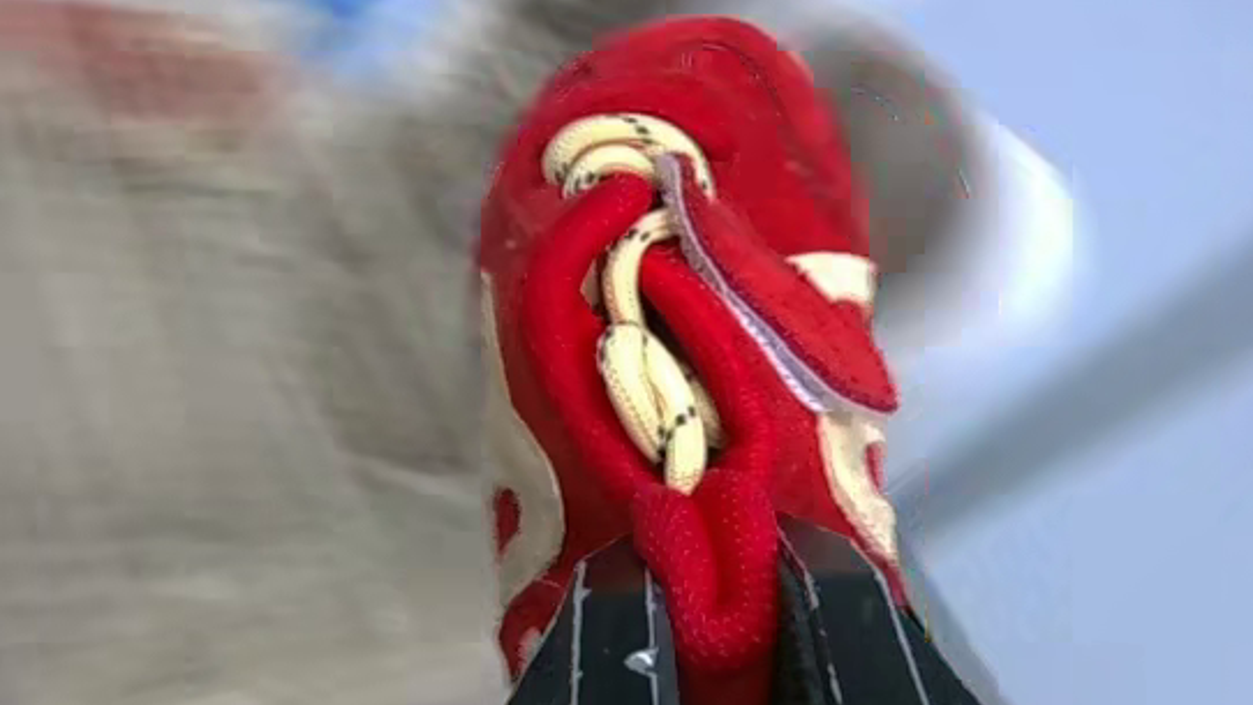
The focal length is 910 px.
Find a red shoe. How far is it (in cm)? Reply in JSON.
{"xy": [678, 271], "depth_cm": 10.0}
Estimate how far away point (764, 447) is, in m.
0.093
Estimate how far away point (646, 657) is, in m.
0.068
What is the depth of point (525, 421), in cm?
10.3
